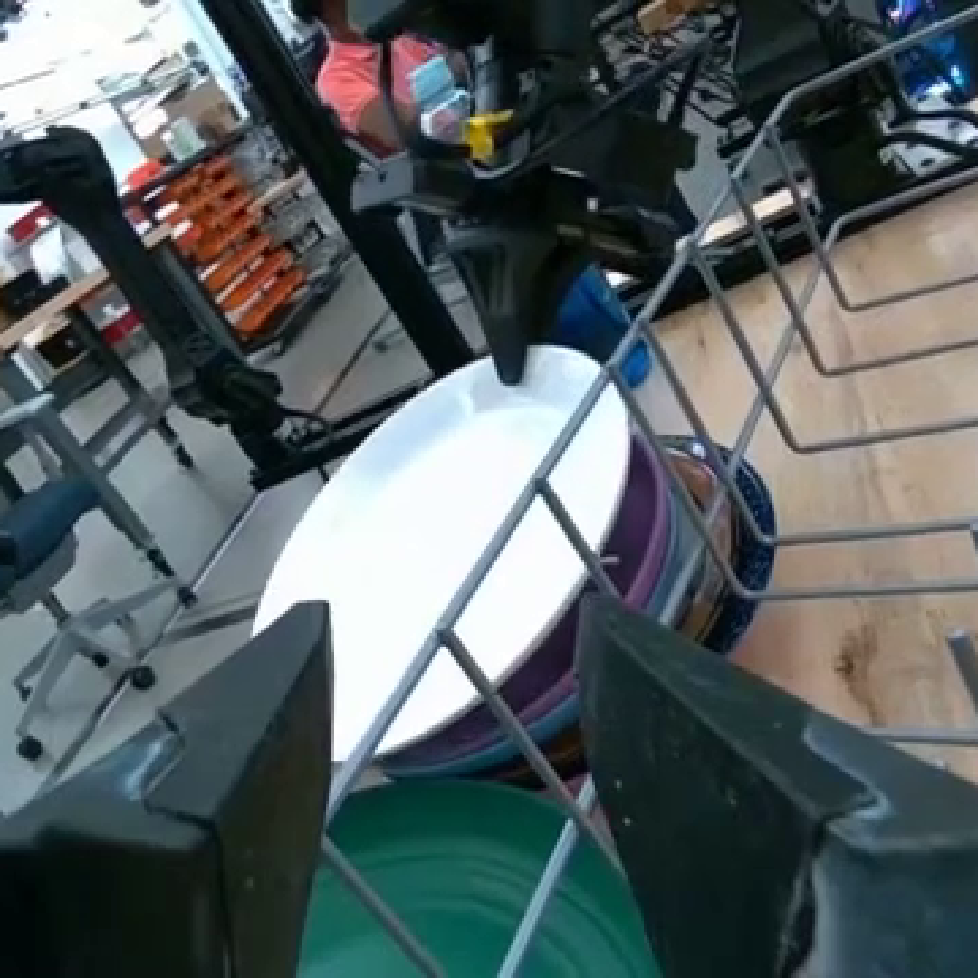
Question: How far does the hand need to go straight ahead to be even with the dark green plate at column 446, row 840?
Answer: 18.1 cm.

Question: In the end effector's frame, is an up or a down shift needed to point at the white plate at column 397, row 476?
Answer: Down.

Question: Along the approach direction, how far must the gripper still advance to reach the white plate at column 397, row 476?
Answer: 37.0 cm.

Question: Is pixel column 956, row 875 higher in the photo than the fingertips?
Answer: No.

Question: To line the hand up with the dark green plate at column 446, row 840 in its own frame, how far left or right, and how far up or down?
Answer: 1.7 cm to the right, 19.8 cm down.

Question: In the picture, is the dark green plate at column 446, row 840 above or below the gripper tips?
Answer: Below.

